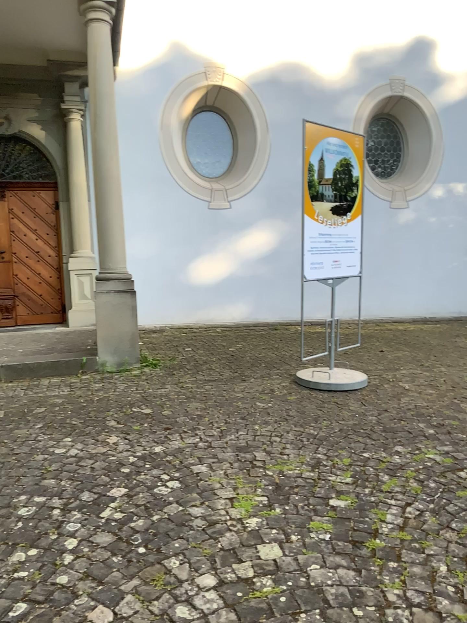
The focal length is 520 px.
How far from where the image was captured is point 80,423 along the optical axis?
11.8 ft

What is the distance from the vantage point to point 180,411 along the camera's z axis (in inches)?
151

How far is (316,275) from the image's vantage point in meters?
4.65

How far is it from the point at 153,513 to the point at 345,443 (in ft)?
4.55

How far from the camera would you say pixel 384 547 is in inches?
84.5

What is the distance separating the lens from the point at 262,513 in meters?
2.40

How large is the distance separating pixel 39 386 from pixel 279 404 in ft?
7.11

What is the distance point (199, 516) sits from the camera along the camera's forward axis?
2.38 meters

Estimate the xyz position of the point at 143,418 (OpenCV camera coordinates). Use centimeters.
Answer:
(-64, 81, 368)

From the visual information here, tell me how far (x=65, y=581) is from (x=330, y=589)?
0.98 metres

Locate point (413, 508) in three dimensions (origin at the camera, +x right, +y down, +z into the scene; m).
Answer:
(0.86, 0.97, 2.44)

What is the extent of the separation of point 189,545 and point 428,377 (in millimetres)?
3264

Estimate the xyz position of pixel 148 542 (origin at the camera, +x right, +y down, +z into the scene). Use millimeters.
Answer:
(-353, 999, 2168)

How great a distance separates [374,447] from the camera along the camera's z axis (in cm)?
318

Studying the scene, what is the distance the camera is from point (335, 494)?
8.50 ft

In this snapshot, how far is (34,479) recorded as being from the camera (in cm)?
273

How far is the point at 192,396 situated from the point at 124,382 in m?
0.80
